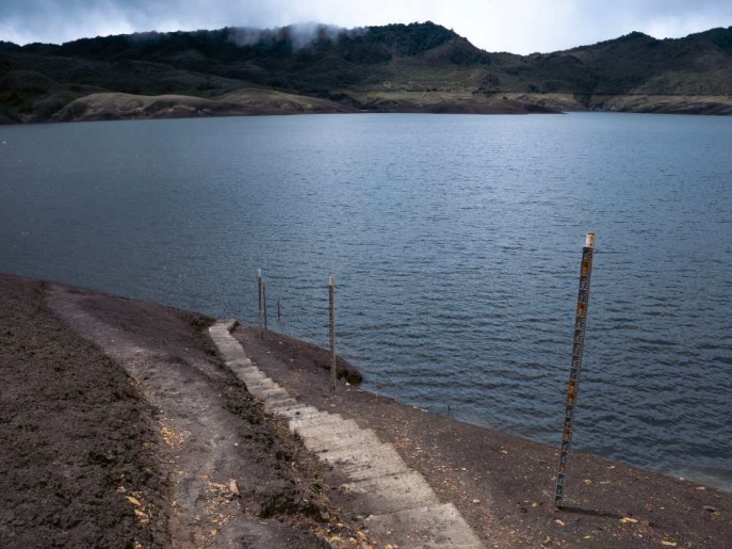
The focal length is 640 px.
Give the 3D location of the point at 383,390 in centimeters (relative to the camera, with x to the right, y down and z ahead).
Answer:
(69, 466, 2568)

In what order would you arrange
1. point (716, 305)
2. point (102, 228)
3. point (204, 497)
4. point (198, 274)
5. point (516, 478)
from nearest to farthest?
point (204, 497) < point (516, 478) < point (716, 305) < point (198, 274) < point (102, 228)

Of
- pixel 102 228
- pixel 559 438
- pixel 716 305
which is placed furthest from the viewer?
pixel 102 228

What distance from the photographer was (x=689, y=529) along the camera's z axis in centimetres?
1394

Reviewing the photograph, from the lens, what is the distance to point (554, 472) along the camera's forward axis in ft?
54.8

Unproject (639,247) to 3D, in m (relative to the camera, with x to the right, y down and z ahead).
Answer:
(19.48, -1.89, 45.81)

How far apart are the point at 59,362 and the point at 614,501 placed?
14.5 meters

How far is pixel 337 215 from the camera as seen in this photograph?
6021 centimetres

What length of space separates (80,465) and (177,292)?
27036 mm

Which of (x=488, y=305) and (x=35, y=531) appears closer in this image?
(x=35, y=531)

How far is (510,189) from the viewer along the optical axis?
250ft

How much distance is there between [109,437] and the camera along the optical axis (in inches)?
532

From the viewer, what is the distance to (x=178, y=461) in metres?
14.0

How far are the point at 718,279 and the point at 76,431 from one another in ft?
121

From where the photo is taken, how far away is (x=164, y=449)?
14382mm

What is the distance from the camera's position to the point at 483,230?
53.2m

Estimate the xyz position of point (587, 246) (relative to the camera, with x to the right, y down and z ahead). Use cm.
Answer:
(428, -53, 1244)

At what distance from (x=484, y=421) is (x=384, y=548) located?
11377 millimetres

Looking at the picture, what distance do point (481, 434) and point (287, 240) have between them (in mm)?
32680

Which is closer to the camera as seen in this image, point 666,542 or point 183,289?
point 666,542

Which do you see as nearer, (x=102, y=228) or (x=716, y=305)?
(x=716, y=305)

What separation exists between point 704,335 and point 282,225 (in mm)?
35241

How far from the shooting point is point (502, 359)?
2784 centimetres
